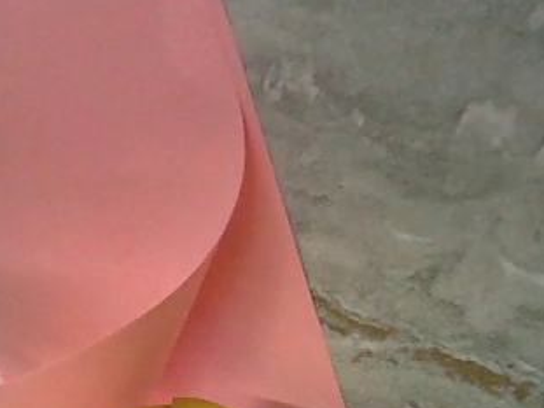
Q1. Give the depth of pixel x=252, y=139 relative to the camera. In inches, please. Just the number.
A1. 3.4

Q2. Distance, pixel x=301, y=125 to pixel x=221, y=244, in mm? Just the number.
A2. 23

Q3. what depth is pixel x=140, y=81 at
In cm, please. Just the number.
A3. 9.5

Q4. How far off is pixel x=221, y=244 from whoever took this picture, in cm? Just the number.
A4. 9.6

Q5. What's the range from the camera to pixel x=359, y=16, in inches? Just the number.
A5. 2.9

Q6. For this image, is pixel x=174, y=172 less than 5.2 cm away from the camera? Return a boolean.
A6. false

